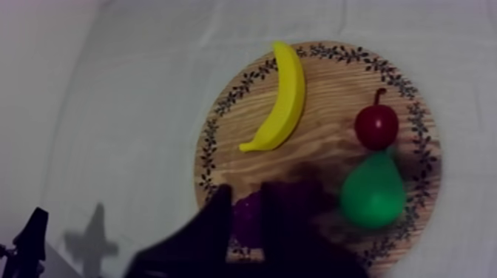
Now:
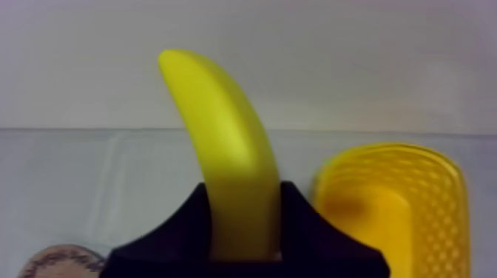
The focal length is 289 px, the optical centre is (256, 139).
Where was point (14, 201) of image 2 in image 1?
[191, 34]
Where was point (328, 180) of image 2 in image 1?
out of view
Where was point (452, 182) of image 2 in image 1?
out of view
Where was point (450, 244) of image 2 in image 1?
out of view
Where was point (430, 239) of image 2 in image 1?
out of view
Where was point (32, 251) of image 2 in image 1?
[229, 73]
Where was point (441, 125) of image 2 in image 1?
out of view
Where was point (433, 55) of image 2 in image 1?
out of view
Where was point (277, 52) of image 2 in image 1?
out of view
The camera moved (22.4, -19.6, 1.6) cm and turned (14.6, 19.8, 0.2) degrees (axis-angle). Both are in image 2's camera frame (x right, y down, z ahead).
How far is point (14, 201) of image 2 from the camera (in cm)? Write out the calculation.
Same point in image 1: (191, 34)
Lens distortion: too large to triangulate
Depth ≈ 43.2 cm
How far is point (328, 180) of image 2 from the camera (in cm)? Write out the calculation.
Same point in image 1: out of view, so can't triangulate
Depth ≈ 29.2 cm
